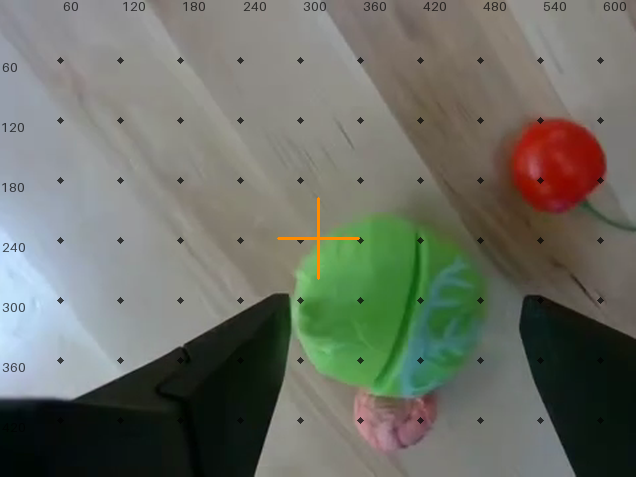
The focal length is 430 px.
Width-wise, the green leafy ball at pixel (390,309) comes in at 5 cm.
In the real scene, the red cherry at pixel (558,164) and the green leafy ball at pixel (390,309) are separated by 6 cm, point to point.
